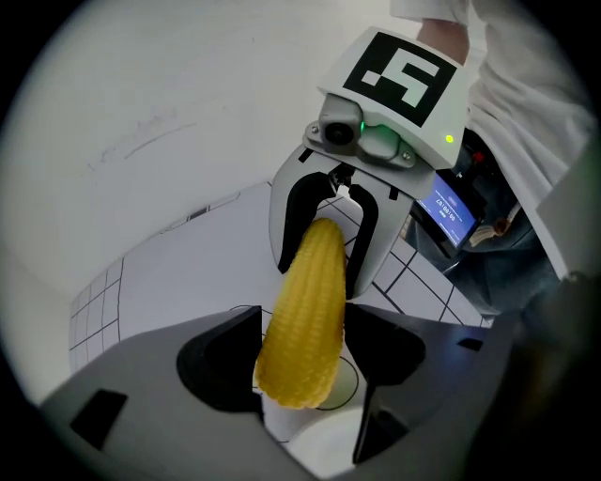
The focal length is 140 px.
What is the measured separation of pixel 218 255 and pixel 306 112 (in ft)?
0.916

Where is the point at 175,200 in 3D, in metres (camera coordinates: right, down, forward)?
(-0.195, -0.059, 0.172)

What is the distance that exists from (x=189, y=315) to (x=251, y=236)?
0.112 metres

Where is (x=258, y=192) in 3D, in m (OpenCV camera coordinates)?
(-0.074, -0.081, 0.232)

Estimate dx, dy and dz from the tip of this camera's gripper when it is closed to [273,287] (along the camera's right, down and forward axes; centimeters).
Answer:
(-3.5, -0.7, 2.1)

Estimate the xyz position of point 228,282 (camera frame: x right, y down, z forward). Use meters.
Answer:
(-0.075, 0.045, 0.134)

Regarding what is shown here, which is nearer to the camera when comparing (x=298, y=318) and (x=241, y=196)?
(x=298, y=318)

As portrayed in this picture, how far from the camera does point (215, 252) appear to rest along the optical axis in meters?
0.156

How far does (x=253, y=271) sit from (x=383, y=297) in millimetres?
135

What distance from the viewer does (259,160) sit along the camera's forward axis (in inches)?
8.76

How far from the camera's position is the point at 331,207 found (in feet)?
0.676

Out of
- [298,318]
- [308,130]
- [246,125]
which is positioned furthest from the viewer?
[246,125]

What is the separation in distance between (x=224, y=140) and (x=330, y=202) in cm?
18.5

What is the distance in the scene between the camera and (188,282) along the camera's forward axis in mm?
130

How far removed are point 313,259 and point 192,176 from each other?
21.6 centimetres

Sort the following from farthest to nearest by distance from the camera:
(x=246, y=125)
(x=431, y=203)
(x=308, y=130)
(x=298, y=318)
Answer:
(x=246, y=125) > (x=431, y=203) > (x=308, y=130) > (x=298, y=318)

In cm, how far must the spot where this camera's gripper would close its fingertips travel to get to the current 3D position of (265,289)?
4.7

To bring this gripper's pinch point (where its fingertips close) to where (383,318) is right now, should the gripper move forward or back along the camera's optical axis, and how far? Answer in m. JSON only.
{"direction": "back", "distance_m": 0.069}

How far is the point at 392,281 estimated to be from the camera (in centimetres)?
13.2

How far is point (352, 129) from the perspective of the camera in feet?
0.282

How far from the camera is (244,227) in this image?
0.593 ft

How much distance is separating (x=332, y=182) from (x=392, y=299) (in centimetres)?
12.7

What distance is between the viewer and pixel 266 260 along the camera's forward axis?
15.0 cm

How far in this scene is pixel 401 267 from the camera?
0.462 ft

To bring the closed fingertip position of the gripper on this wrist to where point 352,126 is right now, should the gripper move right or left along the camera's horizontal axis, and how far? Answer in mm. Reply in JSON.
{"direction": "right", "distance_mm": 29}

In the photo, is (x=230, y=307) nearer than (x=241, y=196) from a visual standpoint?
Yes

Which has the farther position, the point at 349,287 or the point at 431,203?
the point at 431,203
